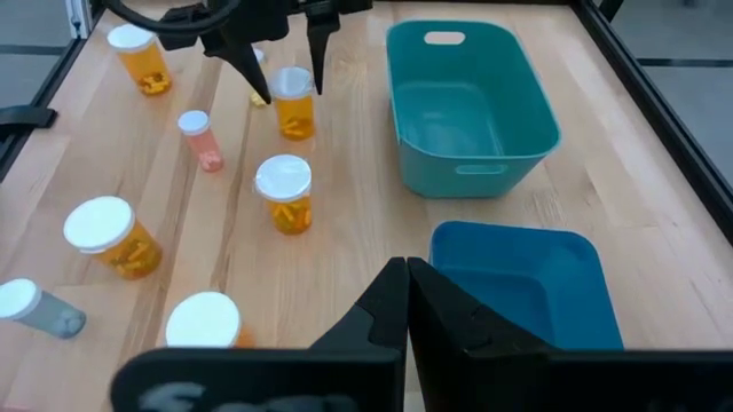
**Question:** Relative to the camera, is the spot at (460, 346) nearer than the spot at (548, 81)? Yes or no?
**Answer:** Yes

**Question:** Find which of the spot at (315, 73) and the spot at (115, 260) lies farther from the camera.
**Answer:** I'd go with the spot at (315, 73).

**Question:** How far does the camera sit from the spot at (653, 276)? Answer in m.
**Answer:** Its depth is about 0.341 metres.

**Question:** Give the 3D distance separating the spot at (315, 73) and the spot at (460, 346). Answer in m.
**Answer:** Looks like 0.343 metres.

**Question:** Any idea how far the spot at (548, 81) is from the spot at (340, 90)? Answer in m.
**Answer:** That's roughly 0.278 metres.

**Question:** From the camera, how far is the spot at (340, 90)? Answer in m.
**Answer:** The depth is 0.458 metres.

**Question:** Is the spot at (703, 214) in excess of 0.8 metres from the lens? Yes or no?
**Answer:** No

